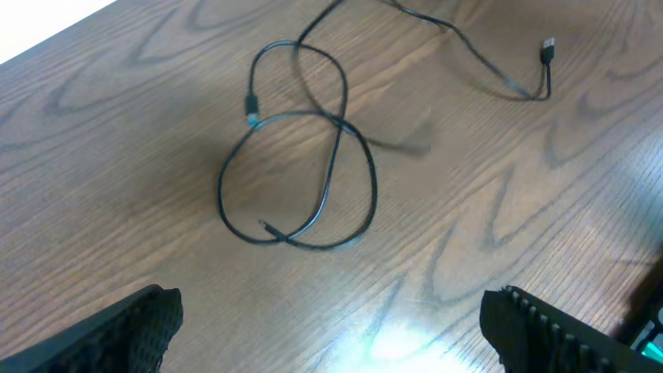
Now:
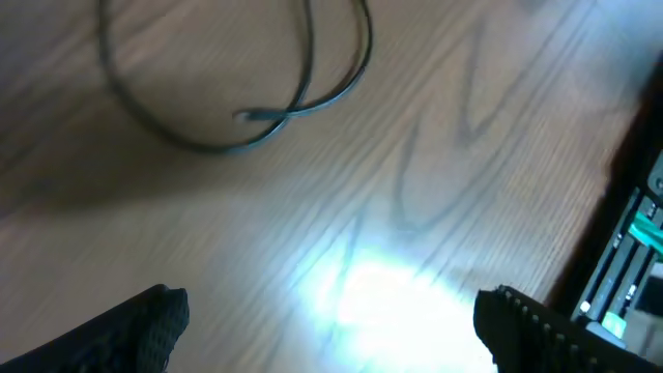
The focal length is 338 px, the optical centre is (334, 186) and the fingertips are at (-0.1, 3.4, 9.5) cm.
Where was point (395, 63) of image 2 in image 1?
[443, 185]
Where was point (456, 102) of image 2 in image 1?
[485, 218]
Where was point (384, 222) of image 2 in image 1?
[417, 291]
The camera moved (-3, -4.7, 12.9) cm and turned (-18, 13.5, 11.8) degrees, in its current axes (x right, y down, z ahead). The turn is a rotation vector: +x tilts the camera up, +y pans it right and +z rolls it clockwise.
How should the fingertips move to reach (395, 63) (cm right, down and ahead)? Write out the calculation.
In image 1: (443, 185)
Lens distortion: small
Without the rotation = (443, 185) rotated by (18, -13.5, -11.8) degrees = (350, 63)
Parallax in x = 350 - 395 = -45 px
Pixels from centre = 350 - 334 = 16 px
Depth = (focal length × move right - pixels from centre × move ahead) / parallax = (338 × (-3) - 16 × 12.9) / (-45) = (-1014 - 206.4) / (-45) = -1220.4 / (-45) = 27.1 cm
Right of the camera = (x - centre x) × depth / focal length = (395 - 334) × 27.1 / 338 = 4.9 cm
Down from the camera = (y - centre y) × depth / focal length = (63 - 186) × 27.1 / 338 = -9.9 cm
From the fingertips = (right, down, depth) - fingertips = (4.9, -9.9, 27.1) - (-0.1, 3.4, 9.5) = (5.0, -13.3, 17.6) cm
Would closing now pinch that exact spot? no
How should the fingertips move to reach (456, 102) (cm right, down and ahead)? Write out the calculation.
In image 1: (485, 218)
Lens distortion: small
Without the rotation = (485, 218) rotated by (18, -13.5, -11.8) degrees = (393, 90)
Parallax in x = 393 - 456 = -63 px
Pixels from centre = 393 - 334 = 59 px
Depth = (focal length × move right - pixels from centre × move ahead) / parallax = (338 × (-3) - 59 × 12.9) / (-63) = (-1014 - 761.1) / (-63) = -1775.1 / (-63) = 28.2 cm
Right of the camera = (x - centre x) × depth / focal length = (456 - 334) × 28.2 / 338 = 10.2 cm
Down from the camera = (y - centre y) × depth / focal length = (102 - 186) × 28.2 / 338 = -7.0 cm
From the fingertips = (right, down, depth) - fingertips = (10.2, -7.0, 28.2) - (-0.1, 3.4, 9.5) = (10.3, -10.4, 18.7) cm
Would closing now pinch that exact spot? no
